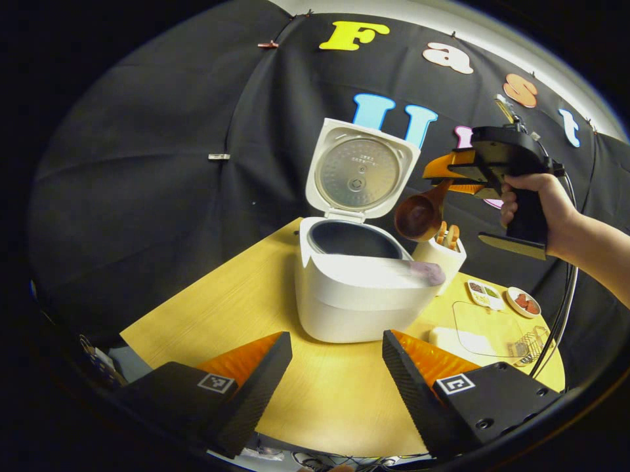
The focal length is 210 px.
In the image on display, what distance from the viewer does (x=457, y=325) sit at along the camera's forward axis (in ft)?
1.333

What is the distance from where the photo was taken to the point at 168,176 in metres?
0.596

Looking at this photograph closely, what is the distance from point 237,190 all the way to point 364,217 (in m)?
0.600

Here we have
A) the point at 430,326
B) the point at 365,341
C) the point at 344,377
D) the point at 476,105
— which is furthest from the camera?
the point at 476,105

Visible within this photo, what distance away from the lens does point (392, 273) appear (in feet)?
0.865

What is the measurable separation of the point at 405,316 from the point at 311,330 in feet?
0.501

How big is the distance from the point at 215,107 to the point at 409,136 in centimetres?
77.3

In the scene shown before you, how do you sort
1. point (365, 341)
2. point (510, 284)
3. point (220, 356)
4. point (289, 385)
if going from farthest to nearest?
1. point (510, 284)
2. point (365, 341)
3. point (289, 385)
4. point (220, 356)

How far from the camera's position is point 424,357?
0.093 m

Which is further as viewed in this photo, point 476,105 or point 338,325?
point 476,105

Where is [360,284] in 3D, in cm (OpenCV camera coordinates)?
(5.5, 6.7, 24.3)

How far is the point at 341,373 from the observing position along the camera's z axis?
27.6 centimetres

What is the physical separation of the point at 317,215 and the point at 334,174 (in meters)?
0.404

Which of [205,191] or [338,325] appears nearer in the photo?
[338,325]

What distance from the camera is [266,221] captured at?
3.038 feet

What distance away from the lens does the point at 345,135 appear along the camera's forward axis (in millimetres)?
396

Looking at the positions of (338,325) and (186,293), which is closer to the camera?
(338,325)

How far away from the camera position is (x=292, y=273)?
0.521 metres

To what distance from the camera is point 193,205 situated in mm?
755

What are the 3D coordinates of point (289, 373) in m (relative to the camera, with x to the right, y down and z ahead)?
(-0.048, 0.247, 0.263)

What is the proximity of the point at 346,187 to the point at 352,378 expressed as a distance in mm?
452

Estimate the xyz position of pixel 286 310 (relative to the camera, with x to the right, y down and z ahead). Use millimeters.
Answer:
(-61, 172, 401)

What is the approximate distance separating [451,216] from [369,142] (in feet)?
1.740
